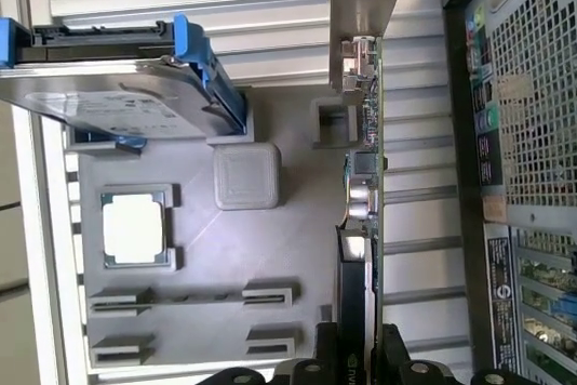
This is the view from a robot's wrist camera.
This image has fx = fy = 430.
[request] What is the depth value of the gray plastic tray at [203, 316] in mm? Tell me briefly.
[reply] Looks like 322 mm.
